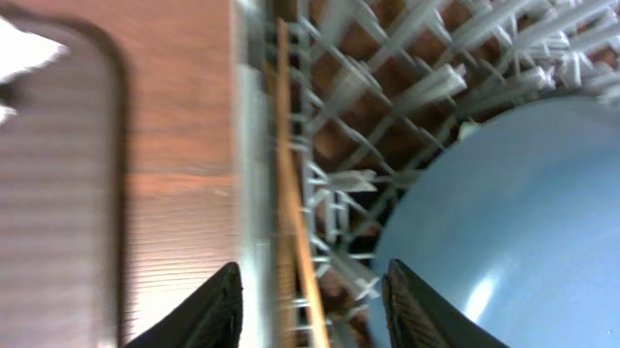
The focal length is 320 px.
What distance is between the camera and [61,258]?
0.711 ft

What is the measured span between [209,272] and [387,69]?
0.21 meters

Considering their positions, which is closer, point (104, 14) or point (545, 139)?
point (545, 139)

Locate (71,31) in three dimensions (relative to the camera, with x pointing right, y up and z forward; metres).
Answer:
(-0.172, 0.103, 0.223)

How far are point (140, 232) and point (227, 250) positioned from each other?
0.06m

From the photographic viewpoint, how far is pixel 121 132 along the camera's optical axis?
0.739 feet

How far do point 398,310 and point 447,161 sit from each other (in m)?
0.09

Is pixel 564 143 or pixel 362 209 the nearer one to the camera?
pixel 564 143

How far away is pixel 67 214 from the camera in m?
0.22

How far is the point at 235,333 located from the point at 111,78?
0.21 m

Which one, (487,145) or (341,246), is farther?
(341,246)

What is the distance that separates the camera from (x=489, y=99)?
222 millimetres

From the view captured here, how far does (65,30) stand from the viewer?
0.732ft

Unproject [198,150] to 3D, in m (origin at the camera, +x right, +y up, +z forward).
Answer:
(-0.083, 0.018, 0.234)

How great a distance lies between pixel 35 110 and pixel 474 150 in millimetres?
282

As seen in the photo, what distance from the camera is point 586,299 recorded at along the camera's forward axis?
134 mm

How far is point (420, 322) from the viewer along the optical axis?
0.07m

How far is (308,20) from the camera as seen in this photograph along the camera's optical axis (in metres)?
0.23

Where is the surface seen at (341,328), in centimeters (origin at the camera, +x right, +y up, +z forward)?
(2.3, -11.3, 23.2)

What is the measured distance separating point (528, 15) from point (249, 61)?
255mm

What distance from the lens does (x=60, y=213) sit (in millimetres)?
218
